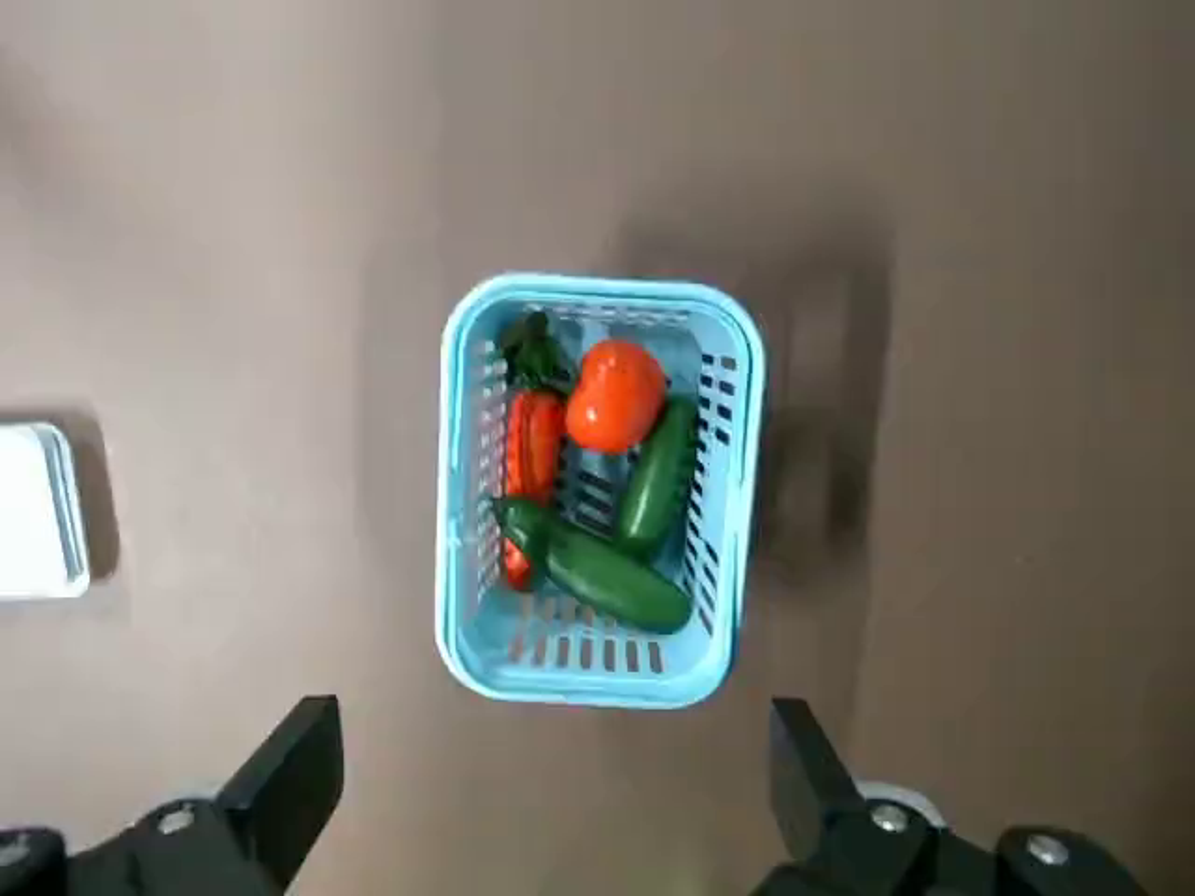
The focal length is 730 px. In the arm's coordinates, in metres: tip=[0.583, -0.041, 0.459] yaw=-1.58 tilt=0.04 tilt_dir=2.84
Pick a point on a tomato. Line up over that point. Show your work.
Tomato: pixel (615, 394)
Going straight down, the gripper lands at: (595, 446)
Offset right in the picture ~ 0.015 m
Offset up in the picture ~ 0.038 m
Picture right, in the arm's axes = (cos(yaw), sin(yaw)) = (cos(-1.58), sin(-1.58)) = (-0.009, -1.000)
Picture up, in the arm's axes = (-sin(yaw), cos(yaw)) = (1.000, -0.009)
Move = offset right * picture right + offset up * picture up = 0.015 * (-0.009, -1.000) + 0.038 * (1.000, -0.009) = (0.038, -0.015) m
Goal = tip + move = (0.583, -0.041) + (0.038, -0.015) = (0.621, -0.056) m
Distance to move = sqrt(0.038**2 + (-0.015)**2) = 0.041 m
Lined up already (within 0.02 m)? 0.041 >= 0.02, so no
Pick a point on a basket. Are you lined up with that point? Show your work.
Basket: pixel (594, 646)
Going straight down, the gripper lands at: (595, 446)
Offset right in the picture ~ -0.002 m
Offset up in the picture ~ -0.146 m
Picture right, in the arm's axes = (cos(yaw), sin(yaw)) = (cos(-1.58), sin(-1.58)) = (-0.009, -1.000)
Picture up, in the arm's axes = (-sin(yaw), cos(yaw)) = (1.000, -0.009)
Move = offset right * picture right + offset up * picture up = -0.002 * (-0.009, -1.000) + (-0.146) * (1.000, -0.009) = (-0.146, 0.003) m
Goal = tip + move = (0.583, -0.041) + (-0.146, 0.003) = (0.437, -0.038) m
Distance to move = sqrt((-0.146)**2 + 0.003**2) = 0.146 m
Lined up (within 0.02 m)? 0.146 >= 0.02, so no
